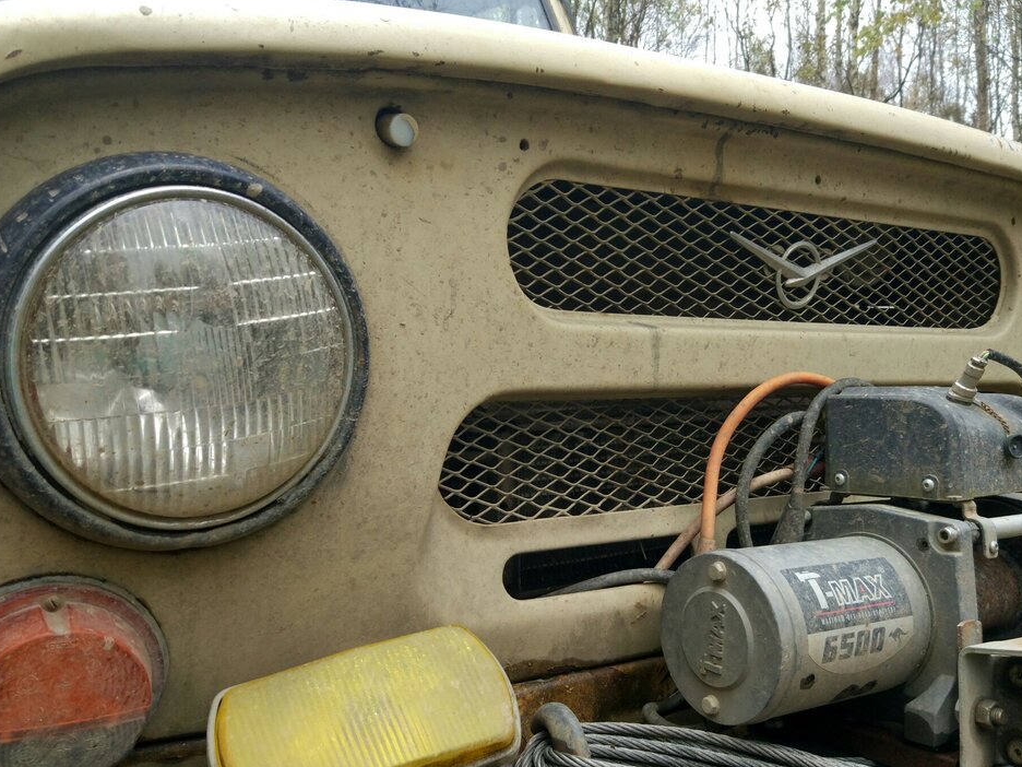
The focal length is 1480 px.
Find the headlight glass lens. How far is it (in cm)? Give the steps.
Location: (179, 357)
Endpoints: (35, 455), (321, 261)
Span in pixels = sqrt((321 - 35)^2 + (455 - 261)^2) = 346 px
Actual span ≈ 16.9 cm
Depth = focal length * actual span / span in pixels = 1480 * 16.9 / 346 = 72.3 cm
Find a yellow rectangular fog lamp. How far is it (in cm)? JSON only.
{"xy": [359, 731], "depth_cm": 73.5}
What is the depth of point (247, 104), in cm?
77.4
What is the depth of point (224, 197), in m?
0.738
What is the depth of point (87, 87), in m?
0.735
